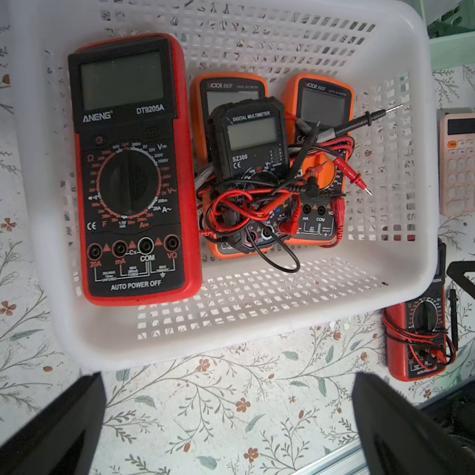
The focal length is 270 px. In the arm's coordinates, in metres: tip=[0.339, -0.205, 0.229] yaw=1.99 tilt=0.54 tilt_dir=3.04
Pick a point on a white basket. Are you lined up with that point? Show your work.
White basket: at (361, 42)
Going straight down, the gripper lands at: (170, 284)
Gap right in the picture ≈ 0.183 m
Gap up in the picture ≈ 0.235 m
Picture right, in the arm's axes = (cos(yaw), sin(yaw)) = (cos(1.99), sin(1.99)) = (-0.407, 0.913)
Picture up, in the arm's axes = (-sin(yaw), cos(yaw)) = (-0.913, -0.407)
Move = gap right × picture right + gap up × picture up = 0.183 × (-0.407, 0.913) + 0.235 × (-0.913, -0.407) = (-0.289, 0.071) m
New position = tip + move = (0.339, -0.205) + (-0.289, 0.071) = (0.050, -0.134) m
Distance to move = √((-0.289)² + 0.071²) = 0.298 m
Lined up (within 0.02 m)? 0.298 ≥ 0.02, so no
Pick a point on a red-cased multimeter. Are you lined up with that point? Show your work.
Red-cased multimeter: at (136, 193)
Going straight down, the gripper lands at: (170, 284)
Gap right in the picture ≈ -0.033 m
Gap up in the picture ≈ 0.079 m
Picture right, in the arm's axes = (cos(yaw), sin(yaw)) = (cos(1.99), sin(1.99)) = (-0.407, 0.913)
Picture up, in the arm's axes = (-sin(yaw), cos(yaw)) = (-0.913, -0.407)
Move = gap right × picture right + gap up × picture up = -0.033 × (-0.407, 0.913) + 0.079 × (-0.913, -0.407) = (-0.059, -0.062) m
New position = tip + move = (0.339, -0.205) + (-0.059, -0.062) = (0.280, -0.267) m
Distance to move = √((-0.059)² + (-0.062)²) = 0.086 m
Lined up (within 0.02 m)? 0.086 ≥ 0.02, so no
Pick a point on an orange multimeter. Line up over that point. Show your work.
Orange multimeter: at (318, 97)
Going straight down, the gripper lands at: (170, 284)
Gap right in the picture ≈ 0.156 m
Gap up in the picture ≈ 0.193 m
Picture right, in the arm's axes = (cos(yaw), sin(yaw)) = (cos(1.99), sin(1.99)) = (-0.407, 0.913)
Picture up, in the arm's axes = (-sin(yaw), cos(yaw)) = (-0.913, -0.407)
Move = gap right × picture right + gap up × picture up = 0.156 × (-0.407, 0.913) + 0.193 × (-0.913, -0.407) = (-0.240, 0.064) m
New position = tip + move = (0.339, -0.205) + (-0.240, 0.064) = (0.099, -0.141) m
Distance to move = √((-0.240)² + 0.064²) = 0.248 m
Lined up before the move (within 0.02 m)? 0.248 ≥ 0.02, so no
